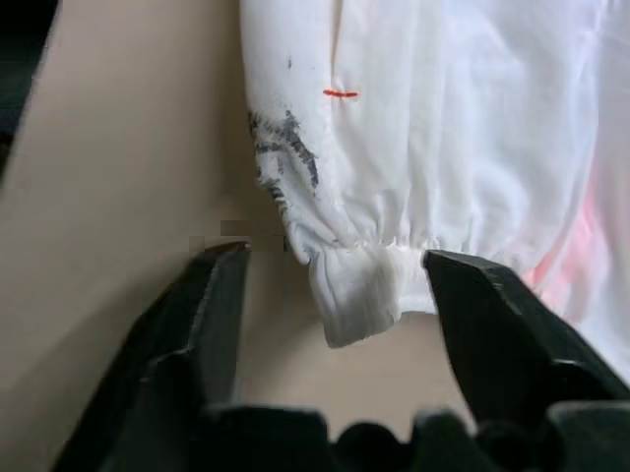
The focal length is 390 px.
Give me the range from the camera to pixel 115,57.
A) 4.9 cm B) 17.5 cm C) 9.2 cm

C

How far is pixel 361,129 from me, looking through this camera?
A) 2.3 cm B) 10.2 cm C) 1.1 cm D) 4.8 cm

B

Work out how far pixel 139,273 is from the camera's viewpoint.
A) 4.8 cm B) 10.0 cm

B

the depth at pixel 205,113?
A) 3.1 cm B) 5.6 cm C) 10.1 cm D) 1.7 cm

C

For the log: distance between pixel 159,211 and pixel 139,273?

1.7 cm

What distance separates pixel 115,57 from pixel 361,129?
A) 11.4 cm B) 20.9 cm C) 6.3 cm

C

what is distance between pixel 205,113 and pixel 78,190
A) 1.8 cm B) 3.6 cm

B

